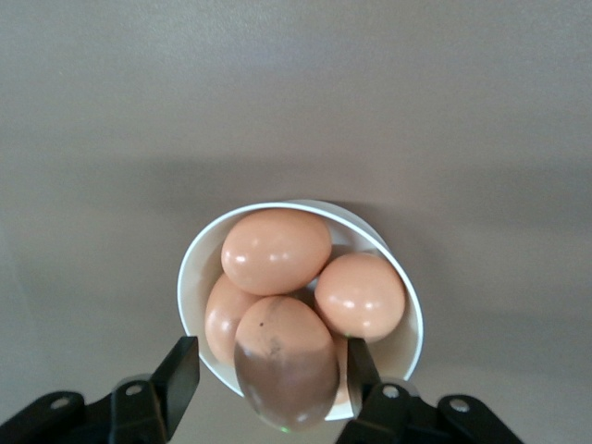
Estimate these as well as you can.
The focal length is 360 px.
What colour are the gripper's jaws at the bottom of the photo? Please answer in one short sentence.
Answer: The gripper's jaws are black.
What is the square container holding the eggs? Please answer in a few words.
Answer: The container is round, not square.
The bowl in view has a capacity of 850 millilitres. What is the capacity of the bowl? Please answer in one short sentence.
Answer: The bowl has a capacity of 850 millilitres.
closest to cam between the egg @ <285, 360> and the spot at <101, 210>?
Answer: egg @ <285, 360>
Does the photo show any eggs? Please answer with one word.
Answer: Yes
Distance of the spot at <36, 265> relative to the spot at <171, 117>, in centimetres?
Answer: 17.4
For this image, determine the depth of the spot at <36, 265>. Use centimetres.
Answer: 27.2
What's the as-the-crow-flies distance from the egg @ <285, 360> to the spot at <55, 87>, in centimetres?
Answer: 21.0
